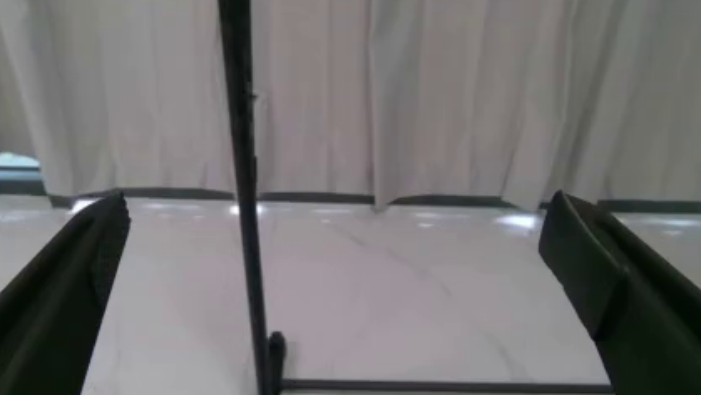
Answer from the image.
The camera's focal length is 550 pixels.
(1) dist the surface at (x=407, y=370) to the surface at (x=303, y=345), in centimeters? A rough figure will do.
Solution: about 22 centimeters
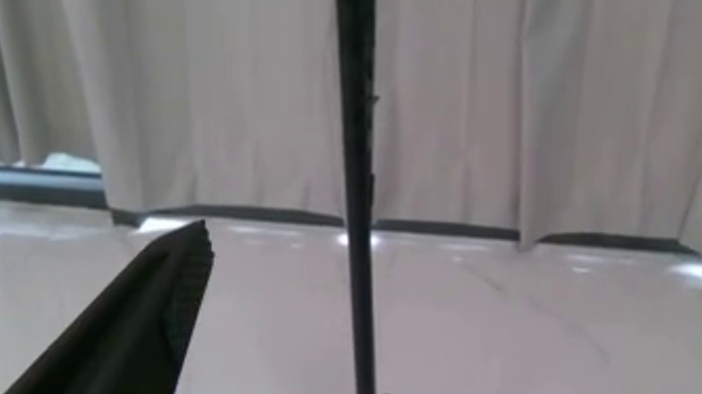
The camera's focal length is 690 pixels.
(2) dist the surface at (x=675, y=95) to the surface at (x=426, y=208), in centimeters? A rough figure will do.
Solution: about 61 centimeters
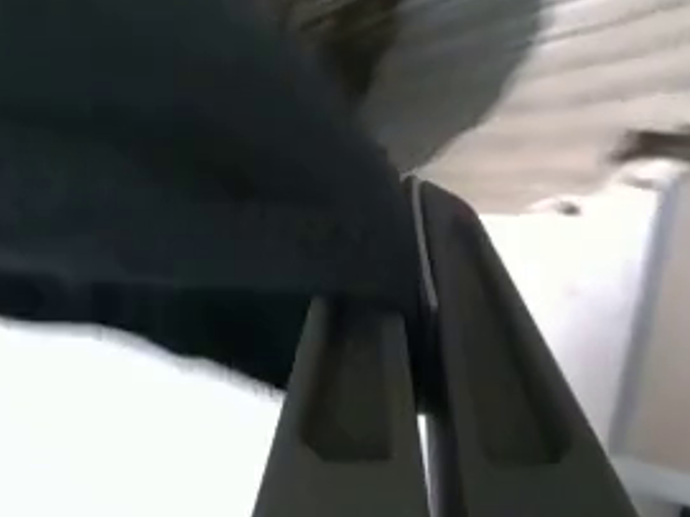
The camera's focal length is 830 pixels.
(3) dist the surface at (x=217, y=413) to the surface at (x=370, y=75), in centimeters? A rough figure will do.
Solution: about 33 centimeters
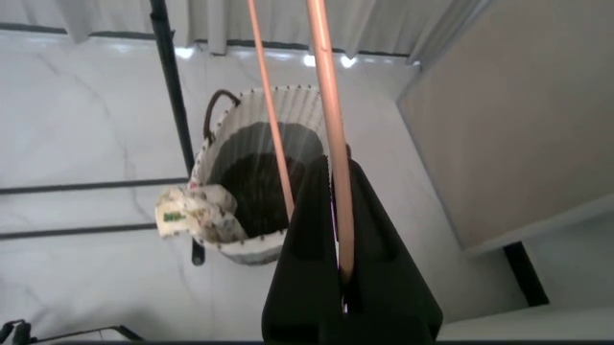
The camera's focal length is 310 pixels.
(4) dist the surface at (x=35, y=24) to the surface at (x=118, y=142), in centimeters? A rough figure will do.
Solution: about 63 centimeters
